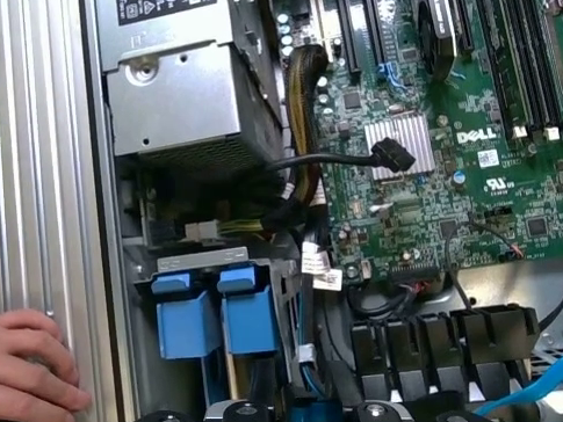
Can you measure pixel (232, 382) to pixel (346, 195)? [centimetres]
17.3 cm
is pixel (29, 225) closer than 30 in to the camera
Yes
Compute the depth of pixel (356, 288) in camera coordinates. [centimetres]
33.8 cm
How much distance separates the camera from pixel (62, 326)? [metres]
0.393 m
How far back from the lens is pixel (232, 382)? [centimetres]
21.2 cm
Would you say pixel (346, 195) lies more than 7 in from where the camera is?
Yes
